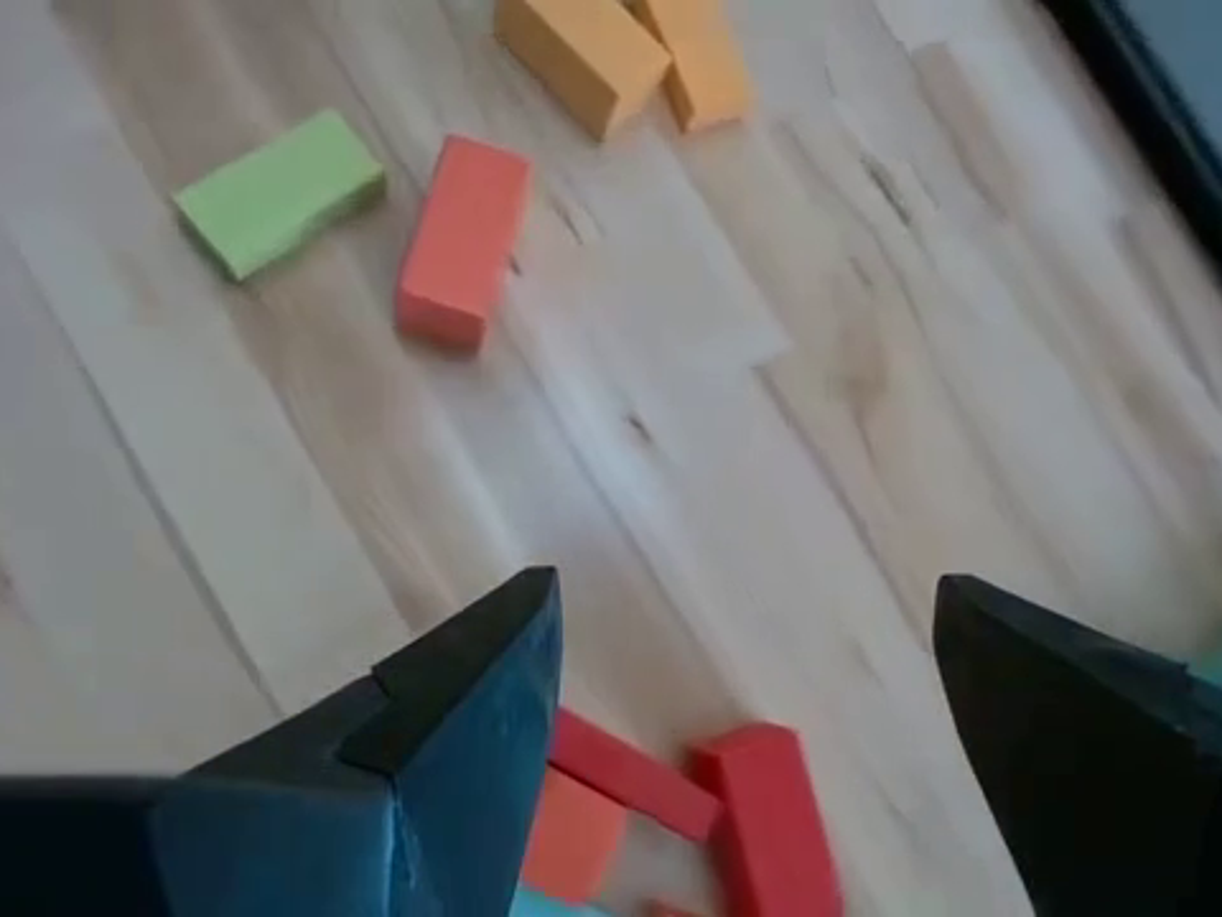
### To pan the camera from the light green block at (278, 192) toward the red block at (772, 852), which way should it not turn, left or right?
left

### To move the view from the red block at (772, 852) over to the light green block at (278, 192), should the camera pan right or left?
left

